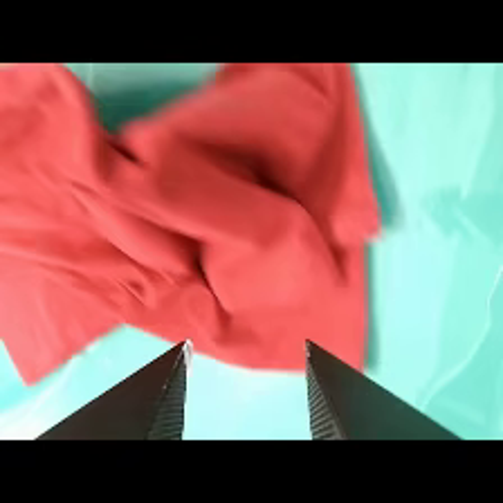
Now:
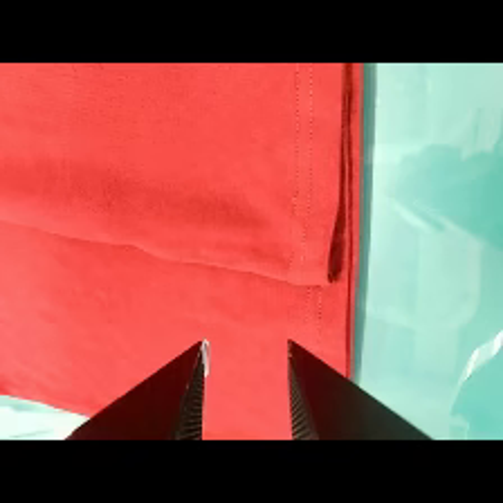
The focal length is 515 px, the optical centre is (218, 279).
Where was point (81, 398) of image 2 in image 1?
hidden
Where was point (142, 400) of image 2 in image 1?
on the gripper
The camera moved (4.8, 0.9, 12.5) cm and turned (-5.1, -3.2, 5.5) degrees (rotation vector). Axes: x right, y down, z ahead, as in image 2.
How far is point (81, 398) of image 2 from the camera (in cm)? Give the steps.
Same point in image 1: hidden, so can't triangulate
Estimated depth ~ 37.3 cm
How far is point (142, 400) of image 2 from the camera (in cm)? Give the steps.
Same point in image 1: it moves with the camera, so can't triangulate
Estimated depth ~ 12.2 cm
